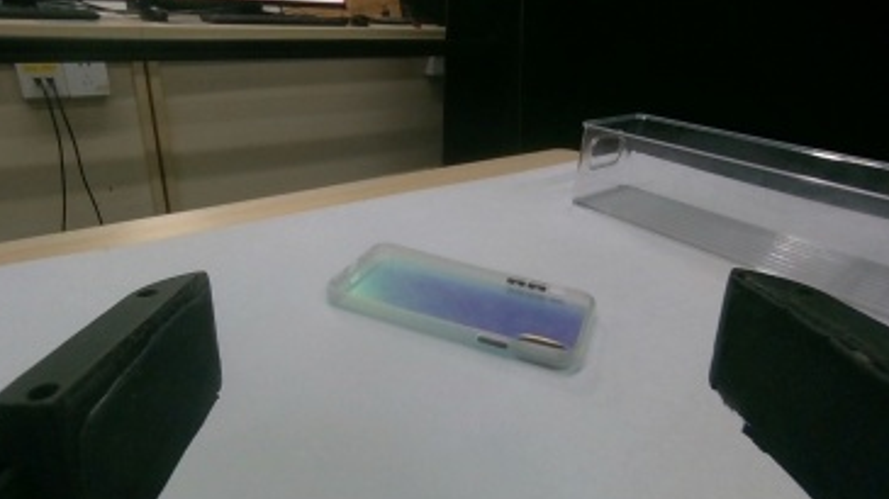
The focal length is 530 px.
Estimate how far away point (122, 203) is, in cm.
136.7
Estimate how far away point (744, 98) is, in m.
0.94
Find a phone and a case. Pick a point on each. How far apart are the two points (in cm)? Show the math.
Phone: pixel (512, 315), depth ≈ 30.5 cm
Case: pixel (812, 215), depth ≈ 34.1 cm
Offset in the image plane ≈ 21.1 cm
Depth offset = 34.1 - 30.5 = 3.6 cm
Total distance = √(offset in the image plane² + depth offset²) = √(21.1² + 3.6²) = 21.4 cm
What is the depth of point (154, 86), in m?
1.32
